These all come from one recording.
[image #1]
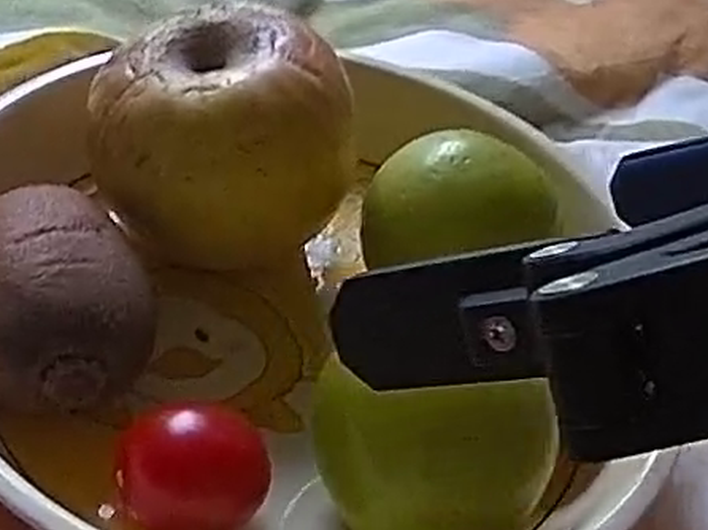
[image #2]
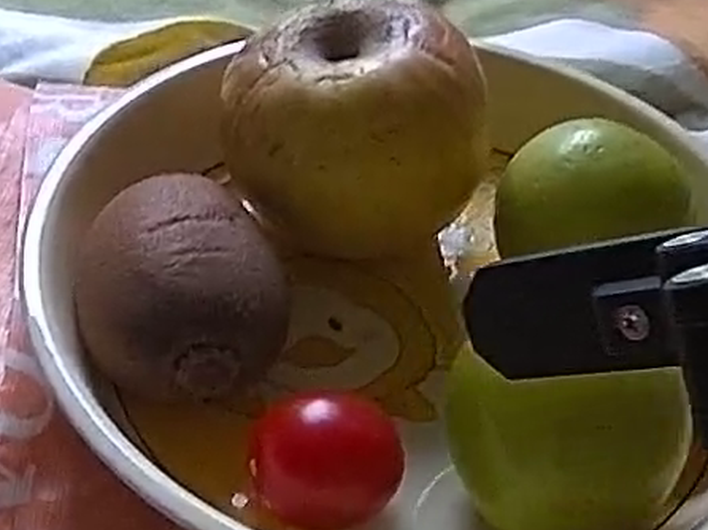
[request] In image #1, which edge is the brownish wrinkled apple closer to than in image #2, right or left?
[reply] left
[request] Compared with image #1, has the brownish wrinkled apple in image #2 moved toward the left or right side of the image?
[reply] right
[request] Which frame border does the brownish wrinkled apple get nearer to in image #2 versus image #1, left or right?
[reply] right
